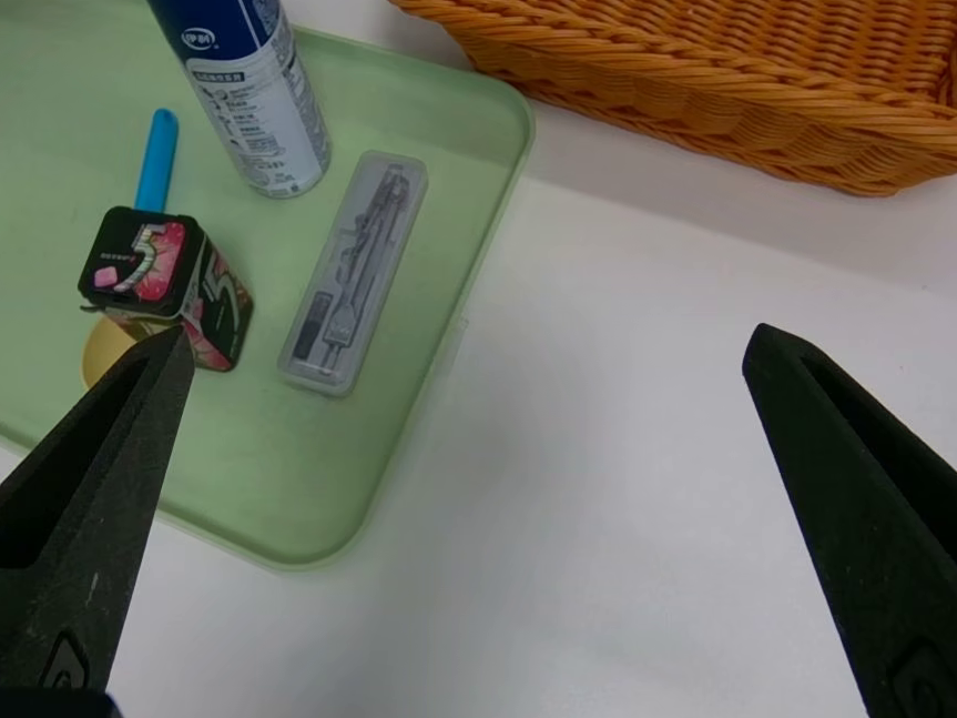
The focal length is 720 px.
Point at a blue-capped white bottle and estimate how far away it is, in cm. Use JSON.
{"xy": [217, 12], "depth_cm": 26.0}
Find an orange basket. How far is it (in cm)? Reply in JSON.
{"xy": [947, 66], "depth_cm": 34.4}
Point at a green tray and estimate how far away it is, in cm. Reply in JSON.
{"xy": [30, 77], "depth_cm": 42.5}
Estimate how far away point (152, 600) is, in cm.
31.9
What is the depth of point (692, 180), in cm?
35.6
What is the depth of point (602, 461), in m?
0.32
